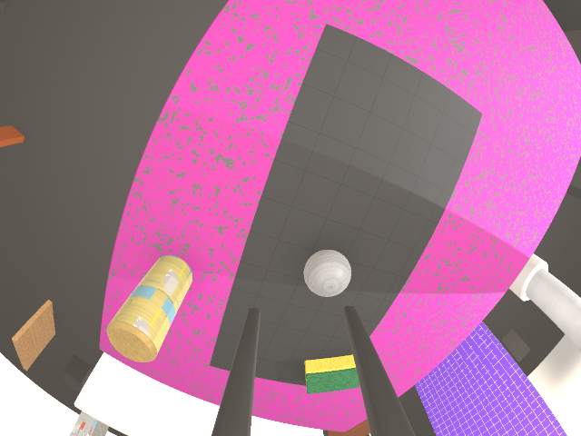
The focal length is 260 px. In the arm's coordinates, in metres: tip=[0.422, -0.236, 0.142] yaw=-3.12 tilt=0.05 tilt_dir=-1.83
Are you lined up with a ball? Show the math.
Ball: at (327, 272)
Spot straight below the gripper: (291, 220)
Gap right in the image ~ 0.034 m
Gap up in the image ~ -0.039 m
Image right, in the arm's axes = (cos(yaw), sin(yaw)) = (cos(-3.12), sin(-3.12)) = (-1.000, -0.022)
Image up, in the arm's axes = (-sin(yaw), cos(yaw)) = (0.022, -1.000)
Move = gap right * image right + gap up * image up = 0.034 * (-1.000, -0.022) + (-0.039) * (0.022, -1.000) = (-0.035, 0.038) m
Target = tip + move = (0.422, -0.236) + (-0.035, 0.038) = (0.387, -0.198) m
Length of the move = sqrt((-0.035)**2 + 0.038**2) = 0.052 m
Lined up (within 0.02 m)? 0.052 >= 0.02, so no
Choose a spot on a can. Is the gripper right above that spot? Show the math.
Can: at (150, 310)
Spot straight below the gripper: (291, 220)
Gap right in the image ~ -0.135 m
Gap up in the image ~ -0.049 m
Image right, in the arm's axes = (cos(yaw), sin(yaw)) = (cos(-3.12), sin(-3.12)) = (-1.000, -0.022)
Image up, in the arm's axes = (-sin(yaw), cos(yaw)) = (0.022, -1.000)
Move = gap right * image right + gap up * image up = -0.135 * (-1.000, -0.022) + (-0.049) * (0.022, -1.000) = (0.134, 0.052) m
Target = tip + move = (0.422, -0.236) + (0.134, 0.052) = (0.556, -0.184) m
Length of the move = sqrt(0.134**2 + 0.052**2) = 0.144 m
Lined up (within 0.02 m)? 0.144 >= 0.02, so no
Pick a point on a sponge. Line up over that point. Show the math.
Sponge: at (330, 374)
Spot straight below the gripper: (291, 220)
Gap right in the image ~ 0.060 m
Gap up in the image ~ -0.238 m
Image right, in the arm's axes = (cos(yaw), sin(yaw)) = (cos(-3.12), sin(-3.12)) = (-1.000, -0.022)
Image up, in the arm's axes = (-sin(yaw), cos(yaw)) = (0.022, -1.000)
Move = gap right * image right + gap up * image up = 0.060 * (-1.000, -0.022) + (-0.238) * (0.022, -1.000) = (-0.065, 0.237) m
Target = tip + move = (0.422, -0.236) + (-0.065, 0.237) = (0.357, 0.001) m
Length of the move = sqrt((-0.065)**2 + 0.237**2) = 0.246 m
Lined up already (within 0.02 m)? 0.246 >= 0.02, so no
